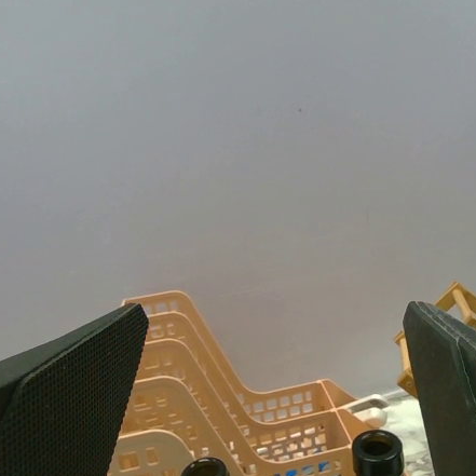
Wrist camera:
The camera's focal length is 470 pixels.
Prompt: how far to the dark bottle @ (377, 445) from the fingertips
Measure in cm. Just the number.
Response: 16.5

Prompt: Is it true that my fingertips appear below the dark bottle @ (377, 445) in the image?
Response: no

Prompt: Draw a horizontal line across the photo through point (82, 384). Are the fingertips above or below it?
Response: above

